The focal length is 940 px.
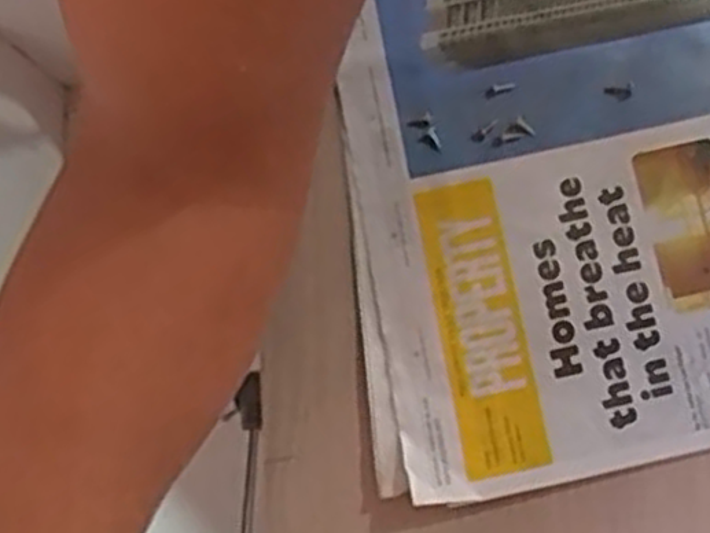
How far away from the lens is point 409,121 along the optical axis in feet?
1.550

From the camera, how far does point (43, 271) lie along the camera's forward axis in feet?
1.221

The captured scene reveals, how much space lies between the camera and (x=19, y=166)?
0.665 meters

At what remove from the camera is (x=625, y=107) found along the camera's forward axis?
0.449 meters

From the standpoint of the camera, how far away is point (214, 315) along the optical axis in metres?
0.354

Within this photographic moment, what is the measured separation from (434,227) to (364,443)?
0.347 feet

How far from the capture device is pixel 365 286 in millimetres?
459

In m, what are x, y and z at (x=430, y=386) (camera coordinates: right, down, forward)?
(0.036, 0.055, 0.440)

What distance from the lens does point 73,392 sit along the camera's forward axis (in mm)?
359

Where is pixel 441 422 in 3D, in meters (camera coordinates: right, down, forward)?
(0.041, 0.071, 0.433)

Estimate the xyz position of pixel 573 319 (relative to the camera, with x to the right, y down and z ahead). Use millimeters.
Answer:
(102, 25, 432)

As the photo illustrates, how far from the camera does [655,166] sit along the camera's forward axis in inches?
17.26

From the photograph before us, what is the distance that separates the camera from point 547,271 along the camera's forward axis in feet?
1.440
